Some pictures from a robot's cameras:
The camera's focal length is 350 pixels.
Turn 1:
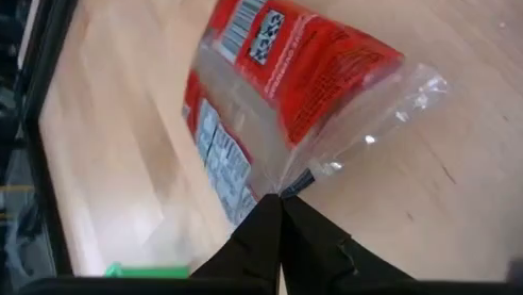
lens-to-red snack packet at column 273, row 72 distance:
17.4 centimeters
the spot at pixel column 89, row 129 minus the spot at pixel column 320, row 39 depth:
23.7 centimeters
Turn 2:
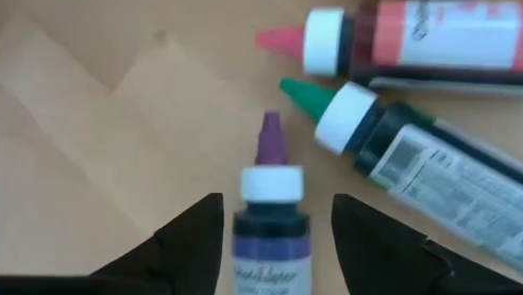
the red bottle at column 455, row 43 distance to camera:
12.8 centimeters
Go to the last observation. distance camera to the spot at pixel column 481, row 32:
12.6 centimeters
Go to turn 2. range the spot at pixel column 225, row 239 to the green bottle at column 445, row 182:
10.4 centimeters
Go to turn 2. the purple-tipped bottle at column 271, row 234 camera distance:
13.1 centimeters
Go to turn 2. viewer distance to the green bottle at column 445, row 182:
12.5 centimeters
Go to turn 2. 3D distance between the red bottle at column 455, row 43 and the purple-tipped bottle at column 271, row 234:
9.7 centimeters
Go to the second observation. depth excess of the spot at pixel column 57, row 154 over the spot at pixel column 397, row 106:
7.1 centimeters
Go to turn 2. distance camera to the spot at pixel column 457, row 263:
6.5 centimeters
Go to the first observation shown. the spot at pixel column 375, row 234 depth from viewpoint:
16.4 centimeters
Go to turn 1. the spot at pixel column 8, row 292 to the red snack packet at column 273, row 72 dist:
495.5 centimeters
